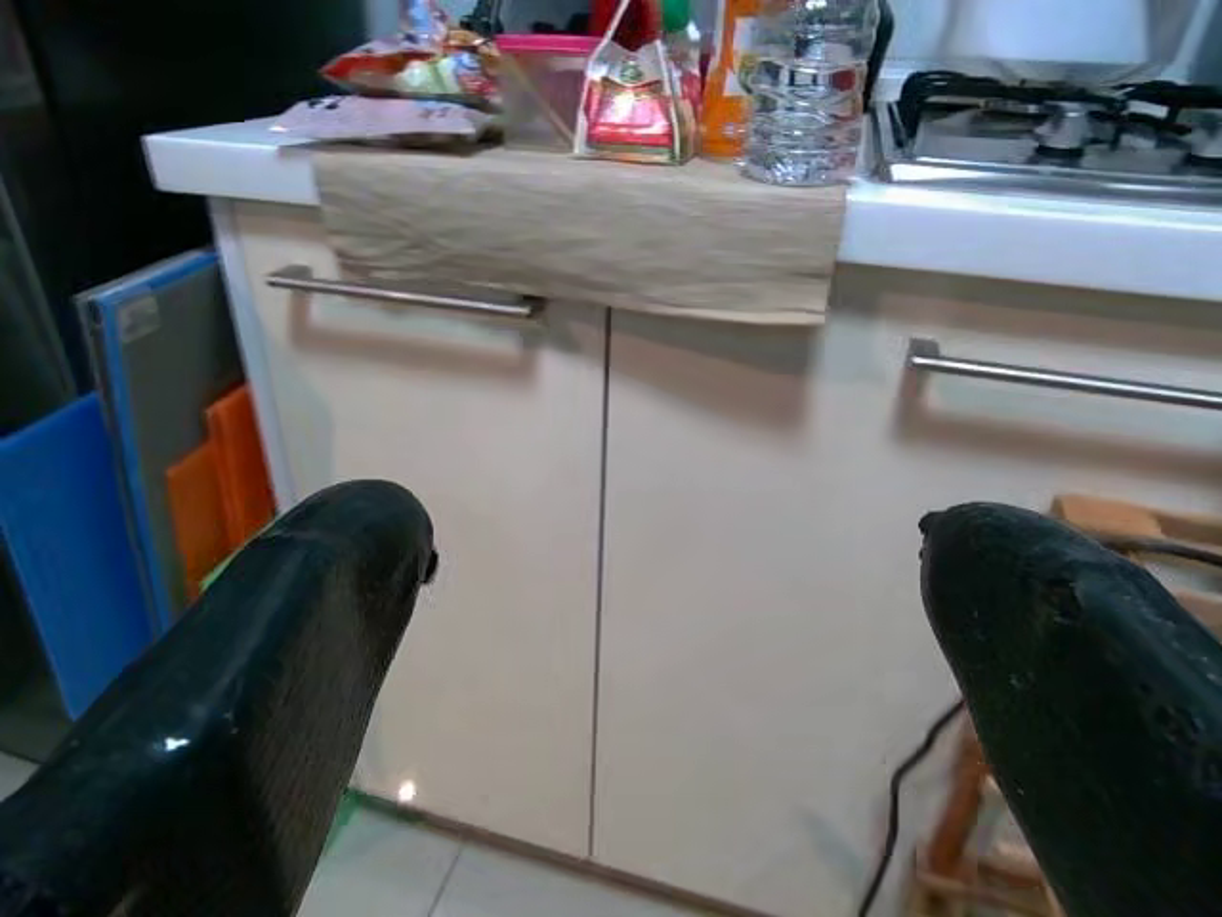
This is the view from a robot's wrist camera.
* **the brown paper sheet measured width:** 86mm
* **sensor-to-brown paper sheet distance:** 482mm
